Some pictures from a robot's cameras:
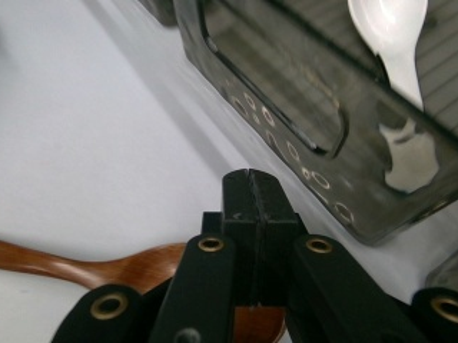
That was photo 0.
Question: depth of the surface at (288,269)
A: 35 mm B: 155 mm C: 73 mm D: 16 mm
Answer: C

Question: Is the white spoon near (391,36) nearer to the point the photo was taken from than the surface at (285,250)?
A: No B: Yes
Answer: A

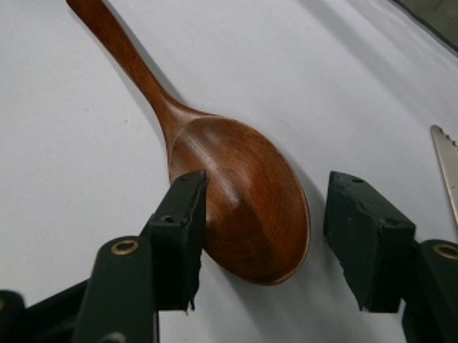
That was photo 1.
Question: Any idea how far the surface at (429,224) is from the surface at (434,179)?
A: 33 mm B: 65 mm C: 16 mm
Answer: C

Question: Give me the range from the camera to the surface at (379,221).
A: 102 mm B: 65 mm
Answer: B

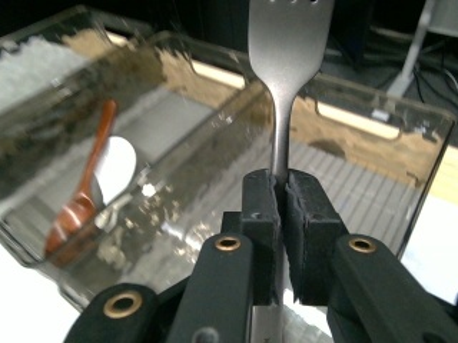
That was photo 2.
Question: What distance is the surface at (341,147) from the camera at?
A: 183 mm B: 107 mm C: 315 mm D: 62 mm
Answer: C

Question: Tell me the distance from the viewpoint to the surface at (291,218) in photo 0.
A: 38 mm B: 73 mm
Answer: B

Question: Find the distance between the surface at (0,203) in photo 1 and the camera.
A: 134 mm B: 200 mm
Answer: A

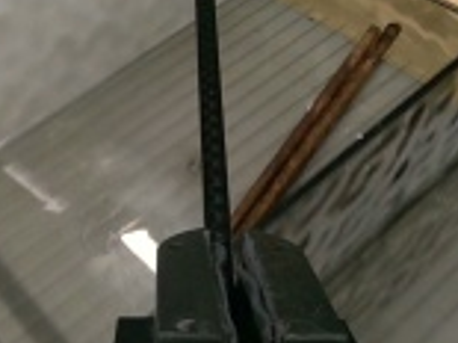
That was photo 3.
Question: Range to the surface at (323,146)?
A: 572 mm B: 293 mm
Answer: B

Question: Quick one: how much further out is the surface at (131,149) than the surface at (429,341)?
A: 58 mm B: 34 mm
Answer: A

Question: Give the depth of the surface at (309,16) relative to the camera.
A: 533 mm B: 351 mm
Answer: B

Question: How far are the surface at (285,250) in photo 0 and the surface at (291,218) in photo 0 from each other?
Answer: 8 mm

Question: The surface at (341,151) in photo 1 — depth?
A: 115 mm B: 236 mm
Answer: A

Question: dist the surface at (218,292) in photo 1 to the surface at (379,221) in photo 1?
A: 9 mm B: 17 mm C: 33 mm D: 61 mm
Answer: D

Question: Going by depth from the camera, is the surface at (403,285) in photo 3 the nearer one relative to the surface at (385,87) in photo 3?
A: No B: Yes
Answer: B

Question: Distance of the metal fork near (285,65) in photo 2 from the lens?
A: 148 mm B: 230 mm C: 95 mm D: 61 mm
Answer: C

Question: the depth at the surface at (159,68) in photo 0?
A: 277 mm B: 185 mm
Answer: B

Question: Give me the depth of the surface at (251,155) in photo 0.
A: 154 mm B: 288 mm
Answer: A

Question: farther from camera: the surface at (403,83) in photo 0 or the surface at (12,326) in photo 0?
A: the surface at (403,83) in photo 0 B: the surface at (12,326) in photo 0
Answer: A

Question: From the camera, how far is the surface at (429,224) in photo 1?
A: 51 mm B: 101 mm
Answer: B

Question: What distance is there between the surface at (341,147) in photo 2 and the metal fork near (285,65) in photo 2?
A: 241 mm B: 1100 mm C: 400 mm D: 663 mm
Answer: A

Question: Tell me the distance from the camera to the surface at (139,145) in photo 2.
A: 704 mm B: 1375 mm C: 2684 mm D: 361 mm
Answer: D

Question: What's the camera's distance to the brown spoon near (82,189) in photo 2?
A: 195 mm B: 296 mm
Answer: B

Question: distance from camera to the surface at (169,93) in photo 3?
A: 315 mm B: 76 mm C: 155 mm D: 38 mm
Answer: A

